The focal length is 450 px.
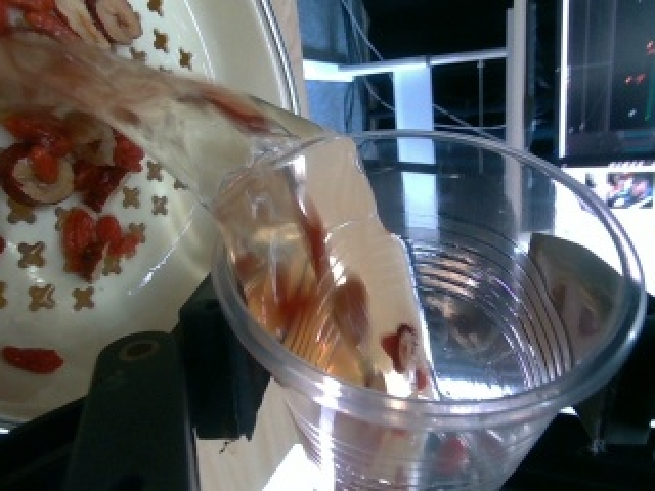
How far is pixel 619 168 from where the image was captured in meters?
1.477

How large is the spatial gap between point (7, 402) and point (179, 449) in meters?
0.070

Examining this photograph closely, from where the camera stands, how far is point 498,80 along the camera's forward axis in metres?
1.688

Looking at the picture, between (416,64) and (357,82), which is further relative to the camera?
(357,82)

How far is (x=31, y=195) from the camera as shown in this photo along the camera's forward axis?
0.359ft

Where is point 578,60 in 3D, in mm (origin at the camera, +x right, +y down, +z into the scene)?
(840, -621, 1423)

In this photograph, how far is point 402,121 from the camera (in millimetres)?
1760

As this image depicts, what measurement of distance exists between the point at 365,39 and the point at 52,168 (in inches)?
81.37

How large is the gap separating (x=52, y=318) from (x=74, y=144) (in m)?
0.045

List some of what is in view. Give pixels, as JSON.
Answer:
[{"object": "clear cup", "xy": [439, 307]}]

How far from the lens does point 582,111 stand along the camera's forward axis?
4.806ft

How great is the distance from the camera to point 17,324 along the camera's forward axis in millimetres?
112

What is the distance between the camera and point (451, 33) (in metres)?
1.861

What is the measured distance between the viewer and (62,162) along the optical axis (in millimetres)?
113

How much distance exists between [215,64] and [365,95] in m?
2.006

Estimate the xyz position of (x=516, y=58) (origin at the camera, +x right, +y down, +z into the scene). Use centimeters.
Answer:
(53.8, -53.2, 122.1)

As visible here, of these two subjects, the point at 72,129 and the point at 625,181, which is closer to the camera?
the point at 72,129

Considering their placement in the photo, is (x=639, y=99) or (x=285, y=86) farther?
(x=639, y=99)
